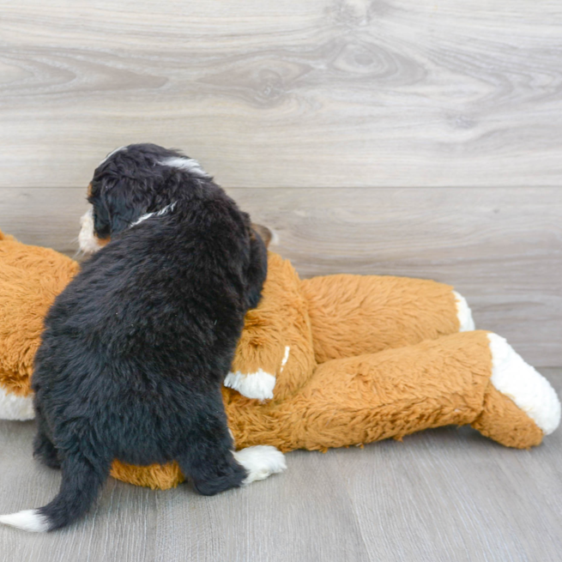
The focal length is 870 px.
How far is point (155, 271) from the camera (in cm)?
78.1
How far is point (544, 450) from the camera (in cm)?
89.7
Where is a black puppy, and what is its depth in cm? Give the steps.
Pixel: (146, 336)
Endpoints: (81, 515), (184, 158)
Size in the image = √((184 - 81)² + (515 - 158)²) = 372 px
Real size ≈ 33.6 cm
Distance from the camera = focal length · real size / size in the image = 870 · 33.6 / 372 = 78.6 cm
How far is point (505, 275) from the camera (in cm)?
102.2
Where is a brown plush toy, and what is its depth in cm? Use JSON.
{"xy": [277, 359], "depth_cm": 85.6}
